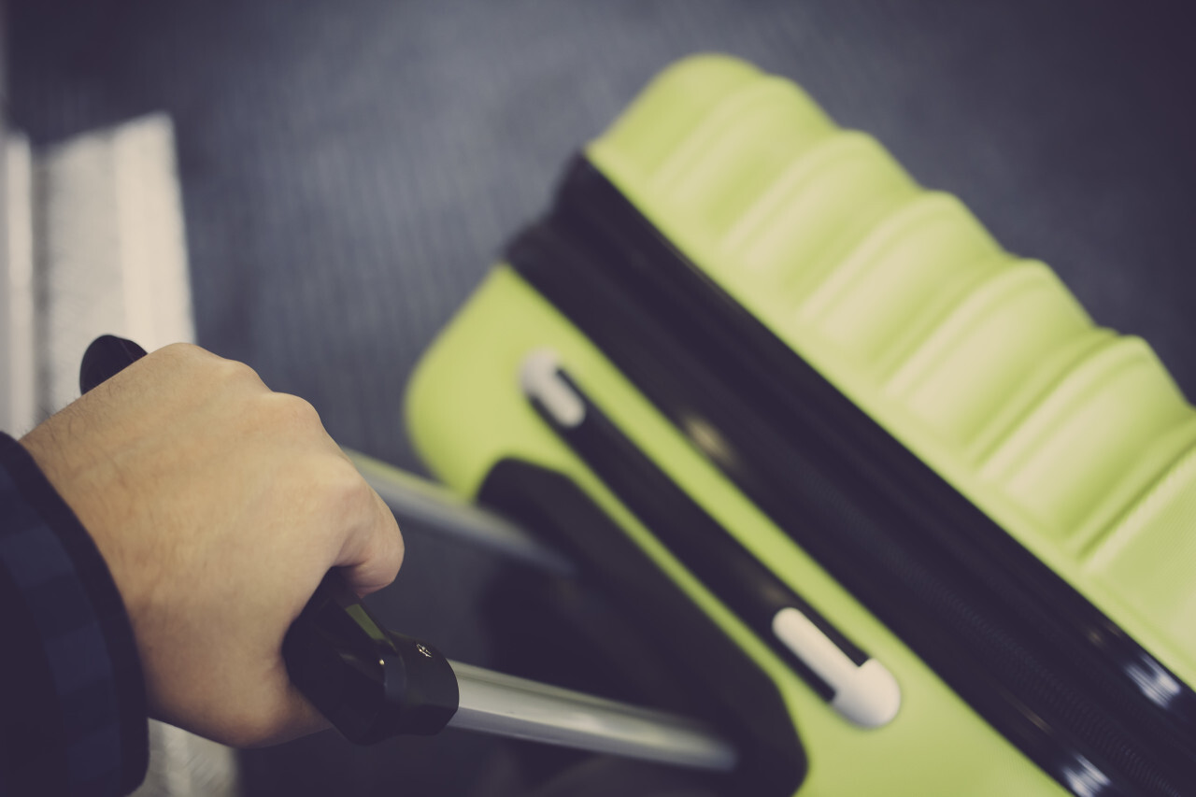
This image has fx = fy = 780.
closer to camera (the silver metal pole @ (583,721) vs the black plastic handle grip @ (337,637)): the black plastic handle grip
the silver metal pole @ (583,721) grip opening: 2.2 centimetres
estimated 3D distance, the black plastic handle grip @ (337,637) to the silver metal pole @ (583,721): 12.1 centimetres
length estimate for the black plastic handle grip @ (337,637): 15.3 centimetres
